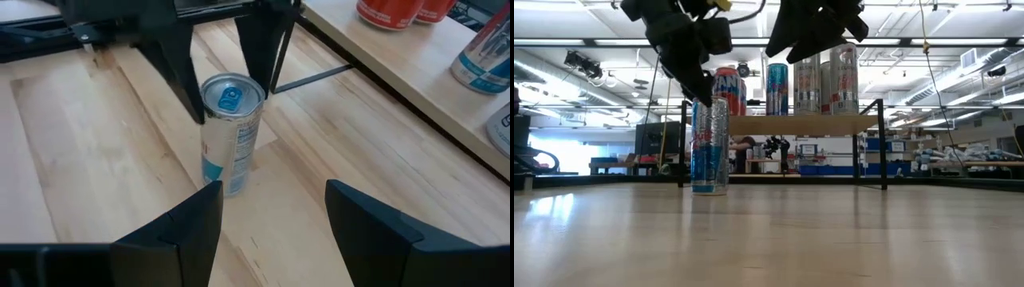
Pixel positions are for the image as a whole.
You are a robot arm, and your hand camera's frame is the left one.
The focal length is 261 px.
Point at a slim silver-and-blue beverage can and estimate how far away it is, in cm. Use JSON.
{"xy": [231, 131], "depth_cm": 20.5}
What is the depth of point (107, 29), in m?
0.42
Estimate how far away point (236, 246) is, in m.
0.27
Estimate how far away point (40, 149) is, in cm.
29.8
